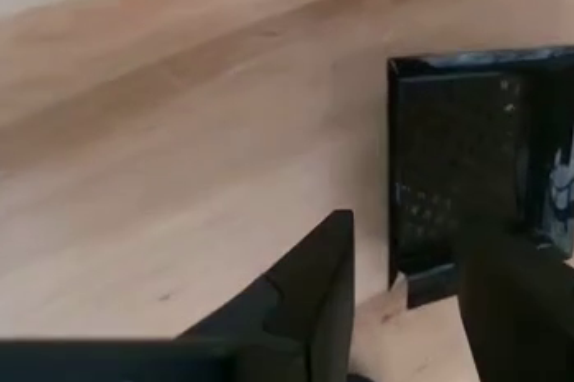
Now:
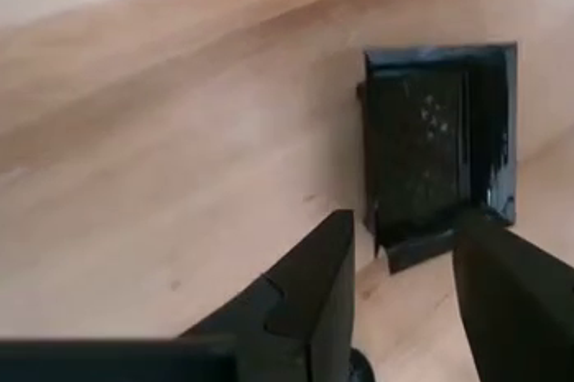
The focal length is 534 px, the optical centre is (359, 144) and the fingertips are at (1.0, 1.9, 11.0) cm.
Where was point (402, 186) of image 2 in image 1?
[433, 206]
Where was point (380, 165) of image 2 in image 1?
[409, 183]
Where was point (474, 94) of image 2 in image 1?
[536, 101]
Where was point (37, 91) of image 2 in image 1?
[14, 92]
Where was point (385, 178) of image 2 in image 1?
[413, 196]
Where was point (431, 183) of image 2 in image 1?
[471, 203]
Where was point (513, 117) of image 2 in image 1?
out of view
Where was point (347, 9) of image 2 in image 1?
out of view
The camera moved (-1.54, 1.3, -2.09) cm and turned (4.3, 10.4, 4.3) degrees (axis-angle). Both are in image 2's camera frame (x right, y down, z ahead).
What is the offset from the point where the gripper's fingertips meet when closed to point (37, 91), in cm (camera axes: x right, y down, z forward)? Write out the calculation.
In image 1: (14, 92)
Lens distortion: small
Without the rotation = (14, 92) rotated by (-4.3, -10.4, -4.3) degrees = (-144, 161)
Parallax in x = -144 - 37 = -181 px
Pixels from centre = -144 - 359 = -503 px
Depth = (focal length * move right - pixels from centre * move ahead) / parallax = (534 * (-1.54) - (-503) * (-2.09)) / (-181) = (-822.36 - 1051.27) / (-181) = -1873.63 / (-181) = 10.4 cm
Right of the camera = (x - centre x) * depth / focal length = (37 - 359) * 10.4 / 534 = -6.3 cm
Down from the camera = (y - centre y) * depth / focal length = (91 - 144) * 10.4 / 534 = -1.0 cm
Offset = (right, down, depth) - fingertips = (-6.3, -1.0, 10.4) - (1.0, 1.9, 11.0) = (-7.3, -2.9, -0.6) cm
Is that point where the fingertips would close? no
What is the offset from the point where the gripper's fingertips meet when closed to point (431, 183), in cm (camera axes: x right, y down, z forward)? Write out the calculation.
In image 1: (471, 203)
Lens distortion: small
Without the rotation = (471, 203) rotated by (-4.3, -10.4, -4.3) degrees = (379, 237)
Parallax in y = 237 - 183 = 54 px
Pixels from centre = 237 - 144 = 93 px
Depth = (focal length * move down - pixels from centre * move ahead) / parallax = (534 * 1.3 - 93 * (-2.09)) / 54 = (694.2 - (-194.37)) / 54 = 888.57 / 54 = 16.5 cm
Right of the camera = (x - centre x) * depth / focal length = (431 - 359) * 16.5 / 534 = 2.2 cm
Down from the camera = (y - centre y) * depth / focal length = (183 - 144) * 16.5 / 534 = 1.2 cm
Offset = (right, down, depth) - fingertips = (2.2, 1.2, 16.5) - (1.0, 1.9, 11.0) = (1.2, -0.7, 5.5) cm
Is that point where the fingertips would close? no
